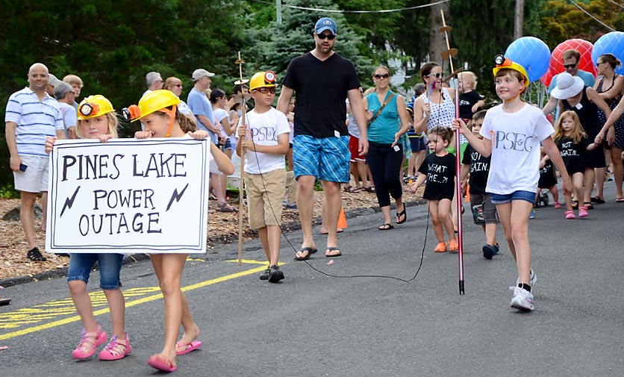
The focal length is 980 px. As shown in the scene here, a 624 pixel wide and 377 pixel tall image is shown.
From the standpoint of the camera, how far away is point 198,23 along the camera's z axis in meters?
24.4

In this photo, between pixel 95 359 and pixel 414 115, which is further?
pixel 414 115

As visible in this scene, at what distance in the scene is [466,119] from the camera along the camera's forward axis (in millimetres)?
14143

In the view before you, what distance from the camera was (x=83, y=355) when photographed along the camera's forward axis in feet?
19.9

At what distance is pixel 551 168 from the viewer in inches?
546

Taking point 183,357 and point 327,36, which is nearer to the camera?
point 183,357

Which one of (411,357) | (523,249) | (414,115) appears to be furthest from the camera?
(414,115)

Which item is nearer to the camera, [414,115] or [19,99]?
[19,99]

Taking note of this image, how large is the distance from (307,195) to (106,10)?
14871 mm

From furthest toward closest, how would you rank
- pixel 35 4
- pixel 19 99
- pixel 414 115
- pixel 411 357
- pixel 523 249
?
1. pixel 35 4
2. pixel 414 115
3. pixel 19 99
4. pixel 523 249
5. pixel 411 357

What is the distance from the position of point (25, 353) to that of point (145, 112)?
1.78m

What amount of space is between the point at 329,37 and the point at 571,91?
5.07m

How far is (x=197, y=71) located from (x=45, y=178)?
12.8ft

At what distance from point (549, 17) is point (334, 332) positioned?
44222 millimetres

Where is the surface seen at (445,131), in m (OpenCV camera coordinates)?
(1.45, -0.62, 10.58)

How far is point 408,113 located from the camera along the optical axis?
44.2 ft

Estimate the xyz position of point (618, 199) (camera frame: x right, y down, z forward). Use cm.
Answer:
(461, 17, 1469)

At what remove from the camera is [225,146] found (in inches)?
602

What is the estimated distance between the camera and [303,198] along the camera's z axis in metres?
10.0

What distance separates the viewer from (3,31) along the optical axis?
76.7 feet

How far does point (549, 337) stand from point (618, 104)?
727cm

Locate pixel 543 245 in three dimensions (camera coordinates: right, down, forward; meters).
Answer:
(2.50, 0.61, 10.57)

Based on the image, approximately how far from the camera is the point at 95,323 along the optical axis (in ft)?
20.5
